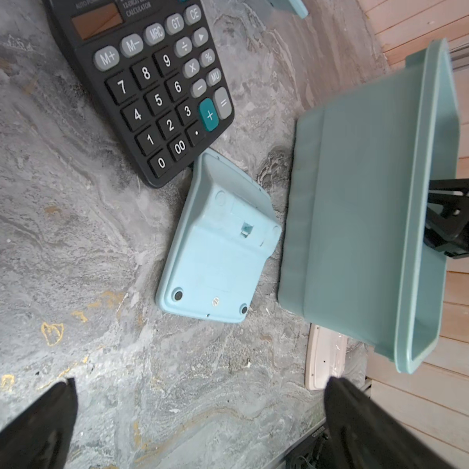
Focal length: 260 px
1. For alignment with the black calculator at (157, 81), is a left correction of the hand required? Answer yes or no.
Yes
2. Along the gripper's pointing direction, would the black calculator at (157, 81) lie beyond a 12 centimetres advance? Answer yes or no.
Yes
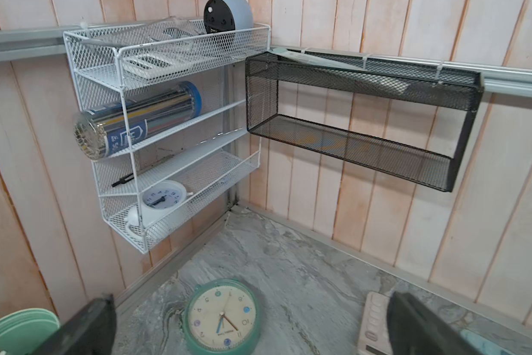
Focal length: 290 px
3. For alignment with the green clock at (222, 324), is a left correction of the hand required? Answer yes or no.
Yes
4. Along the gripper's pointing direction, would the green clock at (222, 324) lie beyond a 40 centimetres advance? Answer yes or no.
No
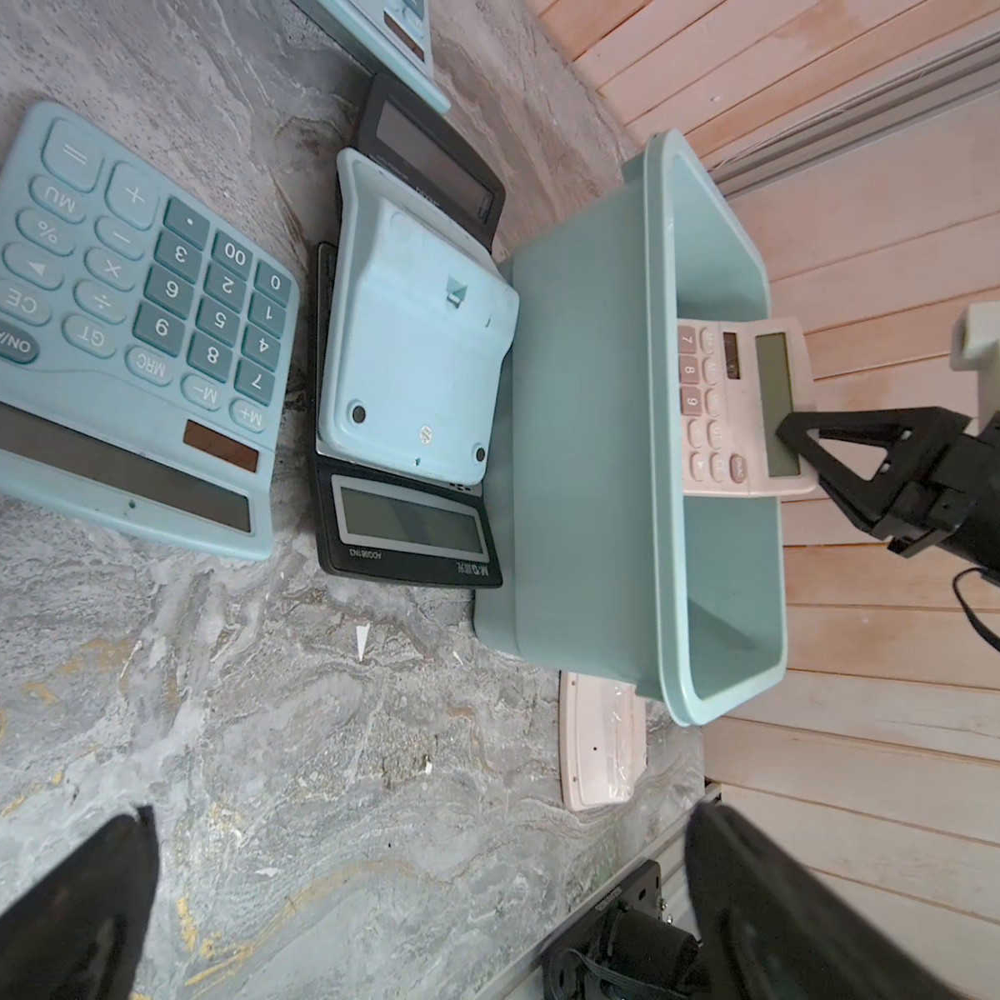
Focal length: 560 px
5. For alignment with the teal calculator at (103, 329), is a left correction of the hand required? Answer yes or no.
Yes
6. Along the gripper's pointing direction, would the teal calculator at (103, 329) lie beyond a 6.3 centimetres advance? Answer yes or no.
Yes
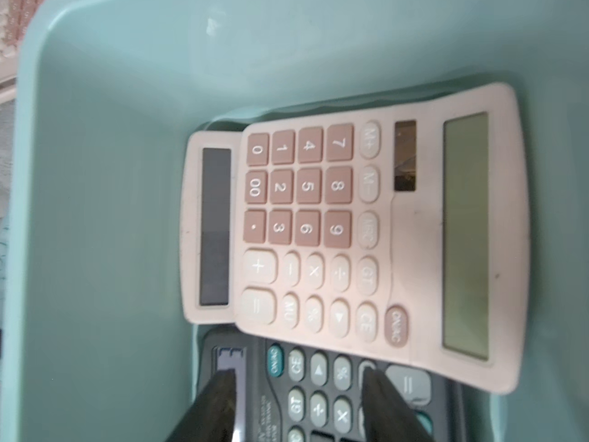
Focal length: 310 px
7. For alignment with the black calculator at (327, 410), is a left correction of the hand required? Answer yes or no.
No
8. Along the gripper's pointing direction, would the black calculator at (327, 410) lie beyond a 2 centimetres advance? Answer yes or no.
Yes
